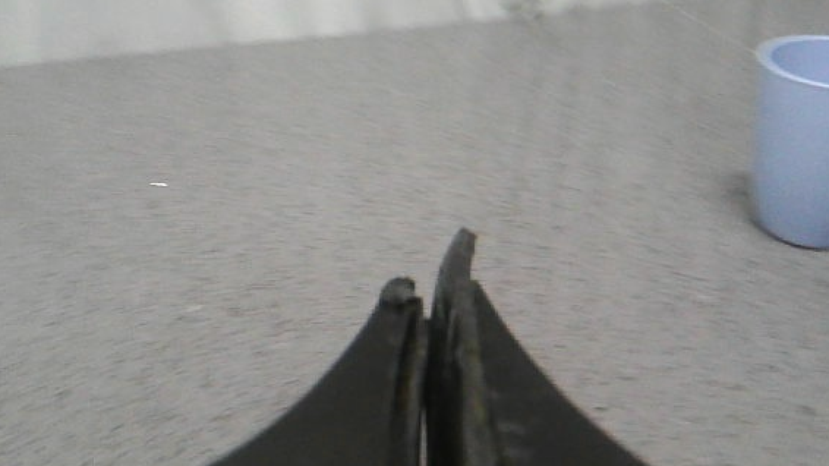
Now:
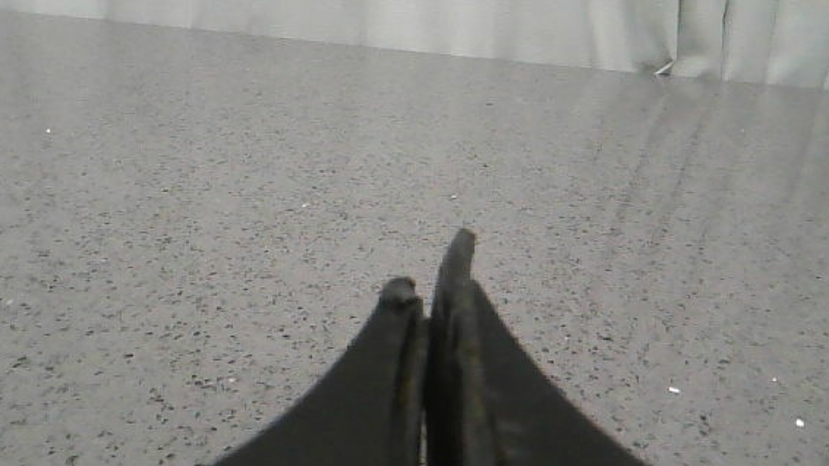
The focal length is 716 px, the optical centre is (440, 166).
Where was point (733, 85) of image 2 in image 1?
[599, 14]
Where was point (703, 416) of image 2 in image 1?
out of view
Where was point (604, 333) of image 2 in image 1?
hidden
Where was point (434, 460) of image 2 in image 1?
on the gripper
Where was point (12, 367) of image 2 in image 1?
out of view
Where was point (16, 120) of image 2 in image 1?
out of view
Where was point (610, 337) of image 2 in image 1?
hidden
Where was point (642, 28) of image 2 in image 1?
out of view
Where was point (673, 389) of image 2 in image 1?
hidden
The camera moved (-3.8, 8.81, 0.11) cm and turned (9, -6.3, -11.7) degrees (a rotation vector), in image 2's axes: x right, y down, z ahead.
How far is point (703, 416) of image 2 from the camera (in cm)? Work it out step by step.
Match in image 1: out of view, so can't triangulate
Depth by eye: about 25.7 cm
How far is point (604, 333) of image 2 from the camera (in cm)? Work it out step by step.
Match in image 1: hidden, so can't triangulate
Depth by eye: about 30.1 cm
